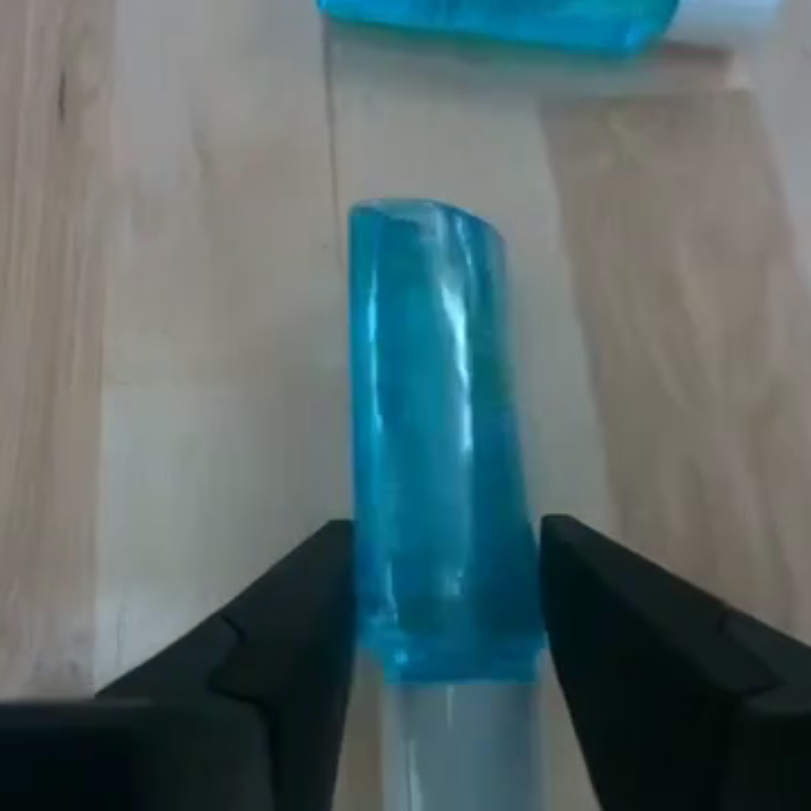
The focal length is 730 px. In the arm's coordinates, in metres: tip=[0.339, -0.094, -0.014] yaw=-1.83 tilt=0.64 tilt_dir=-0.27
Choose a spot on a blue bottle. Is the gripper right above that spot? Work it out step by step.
Blue bottle: at (431, 429)
Spot straight below the gripper: (455, 540)
Offset right in the picture ≈ -0.005 m
Offset up in the picture ≈ 0.013 m
Picture right, in the arm's axes = (cos(yaw), sin(yaw)) = (cos(-1.83), sin(-1.83)) = (-0.256, -0.967)
Picture up, in the arm's axes = (-sin(yaw), cos(yaw)) = (0.967, -0.256)
Move = offset right * picture right + offset up * picture up = -0.005 * (-0.256, -0.967) + 0.013 * (0.967, -0.256) = (0.014, 0.002) m
Goal = tip + move = (0.339, -0.094) + (0.014, 0.002) = (0.353, -0.092) m
Length of the move = sqrt(0.014^2 + 0.002^2) = 0.014 m
Lined up (within 0.02 m)? 0.014 < 0.02, so yes
